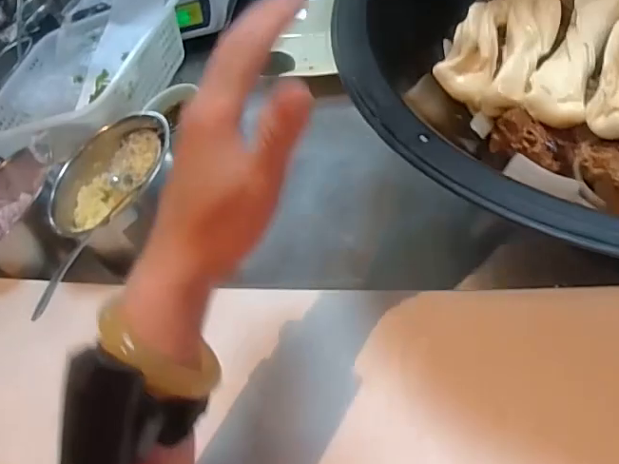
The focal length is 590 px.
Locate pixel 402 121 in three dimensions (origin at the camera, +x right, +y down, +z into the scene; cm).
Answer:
(4.9, -6.0, 30.9)

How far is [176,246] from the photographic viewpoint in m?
0.269

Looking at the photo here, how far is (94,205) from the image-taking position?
24.07 inches

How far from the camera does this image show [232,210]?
261mm

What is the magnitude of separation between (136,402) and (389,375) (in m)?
0.189

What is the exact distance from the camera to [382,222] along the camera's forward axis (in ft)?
1.675

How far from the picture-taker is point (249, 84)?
0.262 m

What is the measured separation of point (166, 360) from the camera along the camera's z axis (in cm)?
28.4

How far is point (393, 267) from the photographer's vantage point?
1.560 feet

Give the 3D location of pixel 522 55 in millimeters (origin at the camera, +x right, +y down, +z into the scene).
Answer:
(145, -125, 377)

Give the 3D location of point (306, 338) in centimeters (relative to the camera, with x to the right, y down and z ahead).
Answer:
(-0.4, 7.8, 42.7)

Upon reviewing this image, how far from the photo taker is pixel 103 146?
2.034 ft

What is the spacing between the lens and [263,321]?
453 mm
